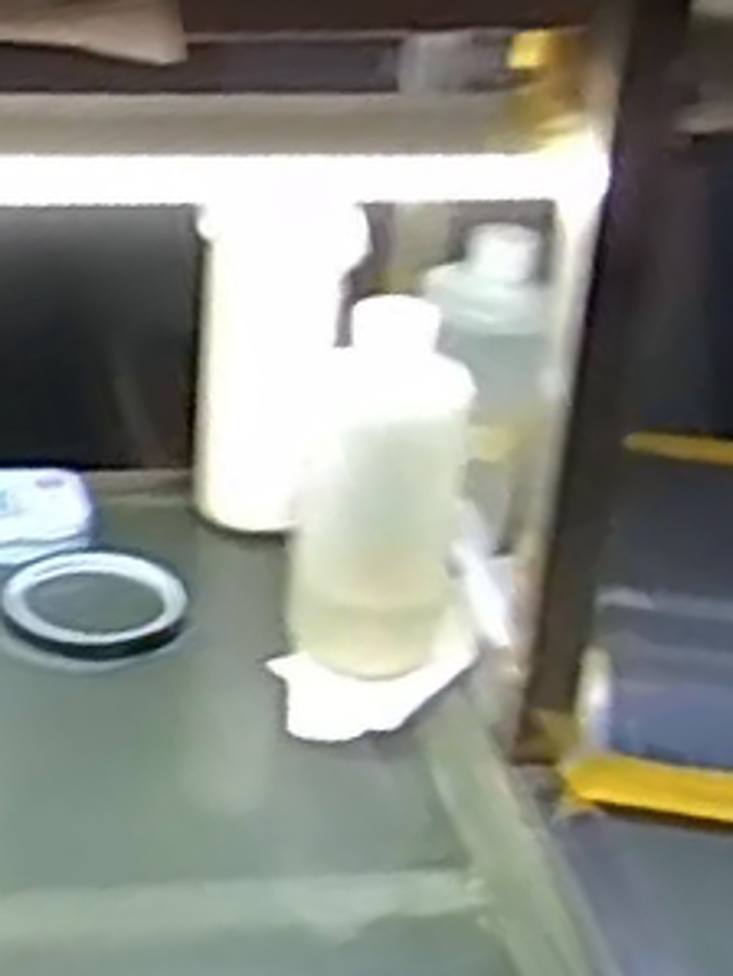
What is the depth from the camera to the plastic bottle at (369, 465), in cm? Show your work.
Edge pixels: (404, 295), (362, 680)
Real size across the view ≈ 17.5 cm
Size in pixels = √((404 - 362)² + (680 - 295)²) = 387 px
Focal length ≈ 2020 px
Distance from the camera = focal length · real size / size in pixels = 2020 · 17.5 / 387 = 91.3 cm
